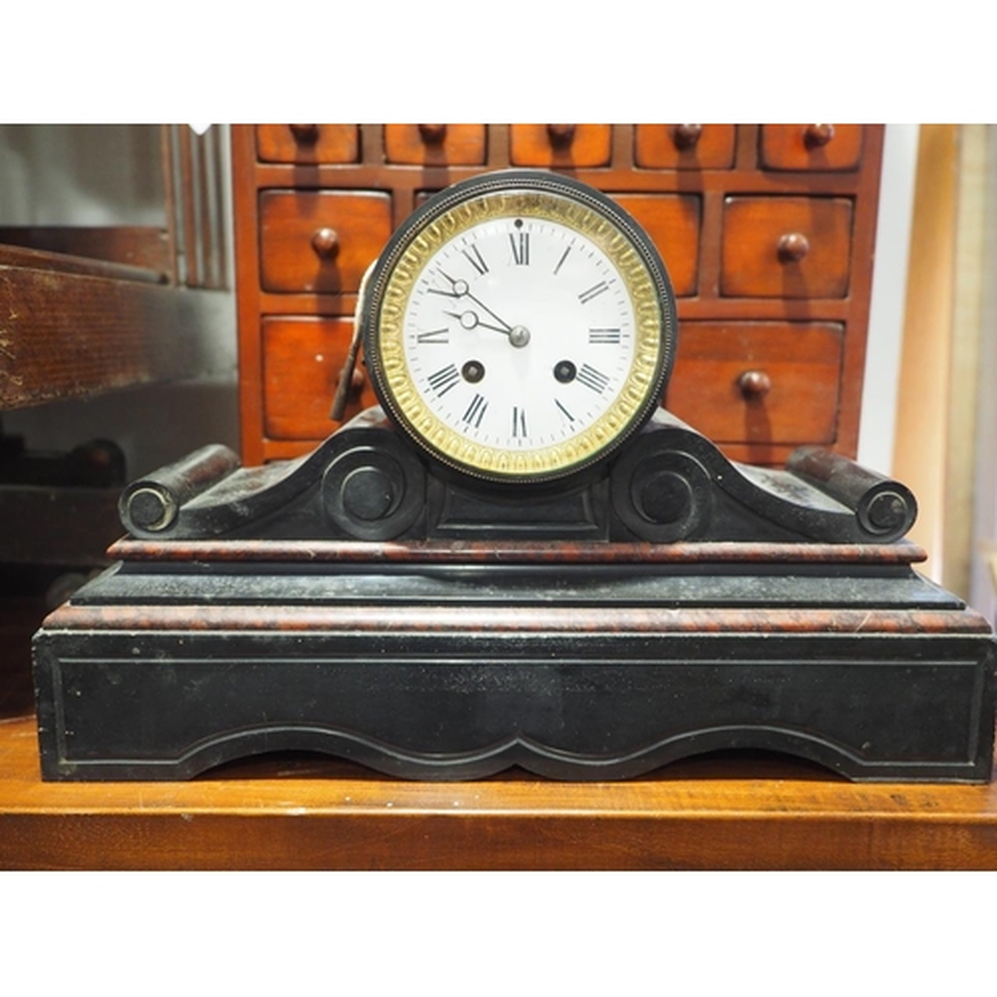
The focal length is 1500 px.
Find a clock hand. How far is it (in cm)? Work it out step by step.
Pixel: (469, 296)
Edge pixels: (439, 272), (511, 333)
Apparent size = sqrt((511 - 439)^2 + (333 - 272)^2) = 94 px
True size: about 4.4 cm
Distance = focal length * true size / apparent size = 1500 * 4.4 / 94 = 70.2 cm
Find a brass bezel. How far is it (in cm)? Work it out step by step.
Pixel: (621, 405)
Edge pixels: (373, 337), (668, 330)
Apparent size = sqrt((668 - 373)^2 + (337 - 330)^2) = 295 px
True size: about 13.9 cm
Distance = focal length * true size / apparent size = 1500 * 13.9 / 295 = 70.7 cm
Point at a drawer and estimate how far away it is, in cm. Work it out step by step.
Pixel: (758, 381)
Edge pixels: (672, 377), (838, 383)
Apparent size = sqrt((838 - 672)^2 + (383 - 377)^2) = 166 px
True size: about 9.9 cm
Distance = focal length * true size / apparent size = 1500 * 9.9 / 166 = 89.5 cm
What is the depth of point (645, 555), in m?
0.714
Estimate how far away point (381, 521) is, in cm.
71.7
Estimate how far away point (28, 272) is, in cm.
76.7
